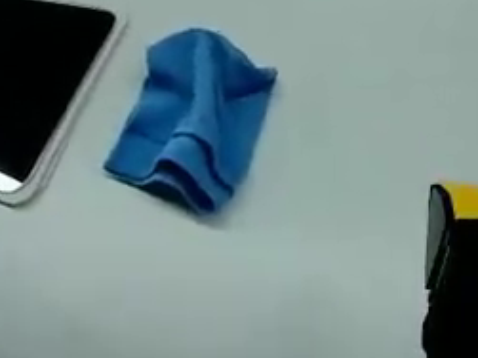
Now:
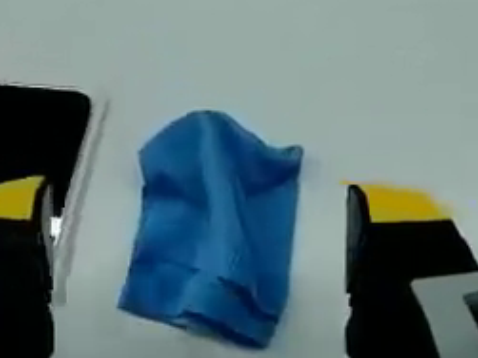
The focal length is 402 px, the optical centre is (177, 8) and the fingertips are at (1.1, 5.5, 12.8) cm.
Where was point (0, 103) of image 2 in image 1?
[37, 14]
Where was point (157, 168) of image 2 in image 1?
[158, 64]
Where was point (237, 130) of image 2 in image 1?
[226, 46]
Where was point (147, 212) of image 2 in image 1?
[144, 97]
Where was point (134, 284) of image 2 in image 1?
[120, 149]
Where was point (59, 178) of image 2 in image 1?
[77, 69]
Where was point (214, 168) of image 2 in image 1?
[202, 70]
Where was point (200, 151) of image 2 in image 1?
[194, 53]
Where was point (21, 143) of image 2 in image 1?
[49, 45]
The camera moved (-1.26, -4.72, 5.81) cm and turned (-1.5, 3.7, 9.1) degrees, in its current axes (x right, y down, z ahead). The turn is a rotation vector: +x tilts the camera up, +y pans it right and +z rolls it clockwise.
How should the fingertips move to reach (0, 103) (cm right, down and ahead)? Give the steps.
Match in image 1: (37, 14)
Lens distortion: too large to triangulate
Depth by eye: about 24.4 cm
Right of the camera: about -11.8 cm
Down from the camera: about 6.3 cm
From the fingertips = (right, down, depth) - fingertips = (-11.8, 6.3, 24.4) - (1.1, 5.5, 12.8) = (-12.9, 0.8, 11.6) cm
Between the fingers? no
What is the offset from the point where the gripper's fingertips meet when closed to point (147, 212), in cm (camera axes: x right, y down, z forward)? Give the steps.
Match in image 1: (144, 97)
Lens distortion: too large to triangulate
Depth by eye: about 17.7 cm
Right of the camera: about -1.5 cm
Down from the camera: about 9.9 cm
From the fingertips = (right, down, depth) - fingertips = (-1.5, 9.9, 17.7) - (1.1, 5.5, 12.8) = (-2.6, 4.4, 4.9) cm
Between the fingers? no
